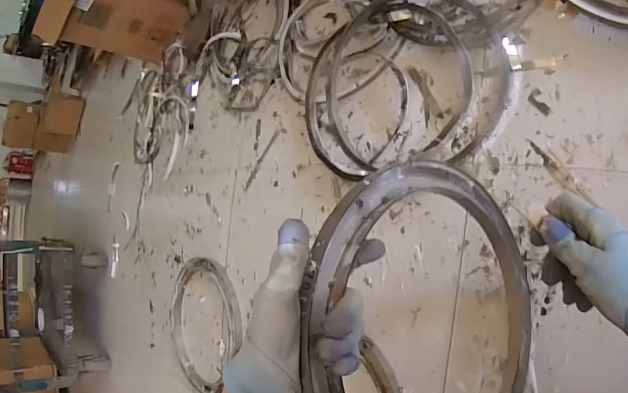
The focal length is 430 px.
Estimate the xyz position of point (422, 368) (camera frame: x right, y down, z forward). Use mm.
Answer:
(160, 261, 602)

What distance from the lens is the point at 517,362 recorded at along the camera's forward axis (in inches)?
18.17

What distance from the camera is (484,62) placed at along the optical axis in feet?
2.006

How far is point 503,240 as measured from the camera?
47.9cm

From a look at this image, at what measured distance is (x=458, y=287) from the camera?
1.908 feet

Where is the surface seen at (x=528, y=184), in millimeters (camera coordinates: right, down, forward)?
(285, -23, 529)

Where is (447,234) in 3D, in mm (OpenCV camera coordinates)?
(196, 55, 608)

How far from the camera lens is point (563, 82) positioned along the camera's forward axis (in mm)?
515

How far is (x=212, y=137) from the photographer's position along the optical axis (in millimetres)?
1157

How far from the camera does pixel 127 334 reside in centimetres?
153.3

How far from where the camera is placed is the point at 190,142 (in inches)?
49.71

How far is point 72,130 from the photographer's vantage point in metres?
2.618
